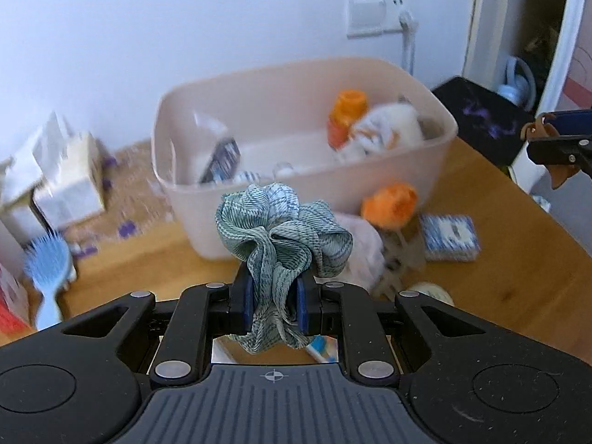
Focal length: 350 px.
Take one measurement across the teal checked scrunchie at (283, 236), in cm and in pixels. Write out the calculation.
True size ≈ 6.9 cm
Edge pixels: (277, 183), (299, 348)
Apparent size = √((299 - 277)² + (348 - 183)²) = 166 px
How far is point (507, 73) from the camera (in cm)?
86.0
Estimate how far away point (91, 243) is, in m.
0.387
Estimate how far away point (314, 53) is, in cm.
60.3
